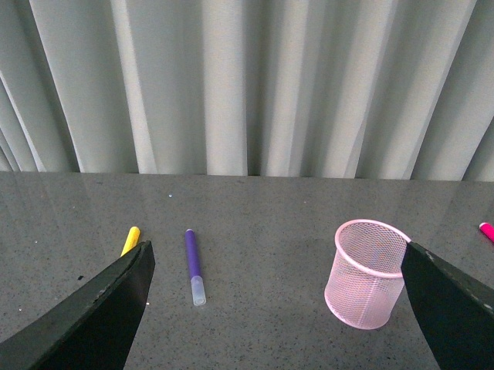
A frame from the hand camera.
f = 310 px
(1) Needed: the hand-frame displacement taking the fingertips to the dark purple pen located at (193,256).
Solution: Left by 8 centimetres, down by 23 centimetres and forward by 25 centimetres.
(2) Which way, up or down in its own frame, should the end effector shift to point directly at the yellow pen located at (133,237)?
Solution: Down.
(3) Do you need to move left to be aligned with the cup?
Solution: No.
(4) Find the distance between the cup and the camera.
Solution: About 32 centimetres.
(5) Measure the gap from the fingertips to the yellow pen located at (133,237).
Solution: About 41 centimetres.
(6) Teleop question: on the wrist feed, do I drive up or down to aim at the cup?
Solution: Down.
